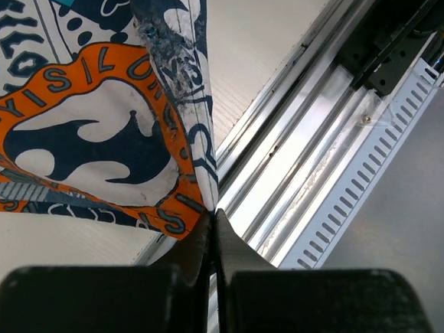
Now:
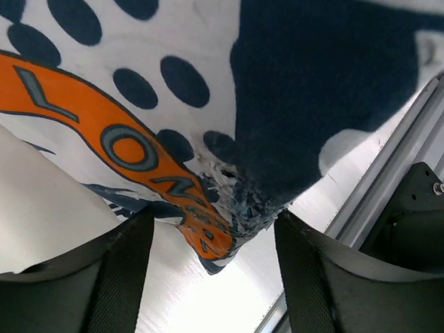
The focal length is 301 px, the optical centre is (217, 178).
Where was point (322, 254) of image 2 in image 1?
on the gripper
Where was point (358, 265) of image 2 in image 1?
on the gripper
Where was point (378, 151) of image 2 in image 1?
out of view
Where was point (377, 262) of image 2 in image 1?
on the gripper
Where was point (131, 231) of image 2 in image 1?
on the gripper
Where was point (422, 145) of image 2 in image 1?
out of view
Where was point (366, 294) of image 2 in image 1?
on the gripper
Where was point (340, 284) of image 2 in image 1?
on the gripper
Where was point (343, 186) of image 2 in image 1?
out of view
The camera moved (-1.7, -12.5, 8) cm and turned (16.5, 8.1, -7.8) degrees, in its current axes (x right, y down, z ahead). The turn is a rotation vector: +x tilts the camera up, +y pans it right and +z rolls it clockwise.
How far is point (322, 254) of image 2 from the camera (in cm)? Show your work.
Same point in image 1: it moves with the camera, so can't triangulate
Depth by eye ≈ 8.8 cm
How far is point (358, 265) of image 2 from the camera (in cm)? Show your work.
Same point in image 1: it moves with the camera, so can't triangulate
Depth by eye ≈ 7.9 cm
